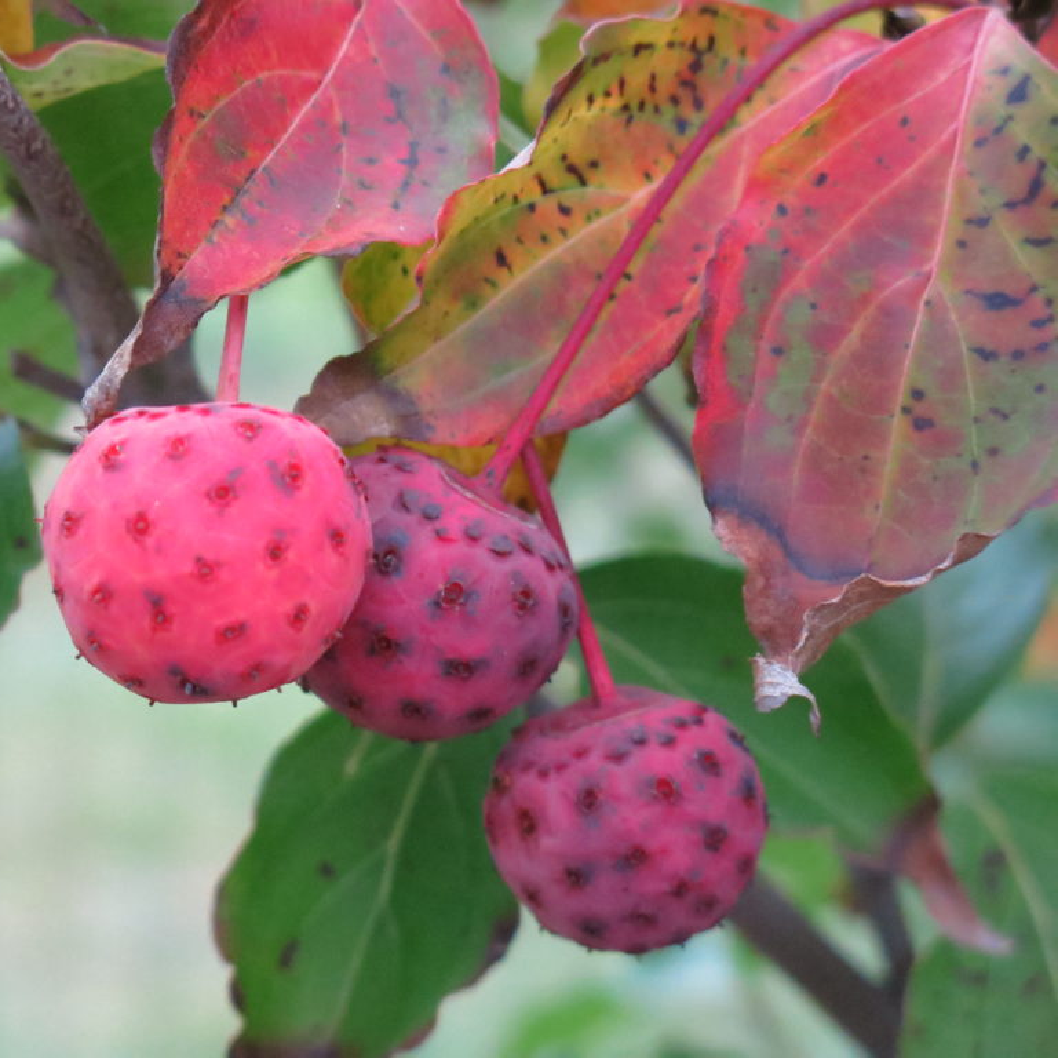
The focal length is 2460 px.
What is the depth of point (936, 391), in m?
0.173
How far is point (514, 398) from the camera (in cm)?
18.3
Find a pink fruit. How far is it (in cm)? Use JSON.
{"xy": [207, 547], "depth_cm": 15.8}
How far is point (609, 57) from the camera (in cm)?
18.2
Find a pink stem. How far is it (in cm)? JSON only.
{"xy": [586, 620], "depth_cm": 19.2}
